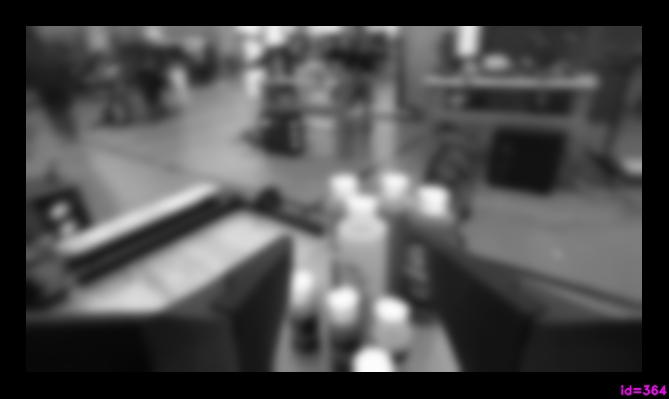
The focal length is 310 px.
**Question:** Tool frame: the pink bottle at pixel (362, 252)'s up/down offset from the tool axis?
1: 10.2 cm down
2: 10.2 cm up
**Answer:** 1

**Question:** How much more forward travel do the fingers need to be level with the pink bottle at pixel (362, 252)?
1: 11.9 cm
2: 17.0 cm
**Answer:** 2

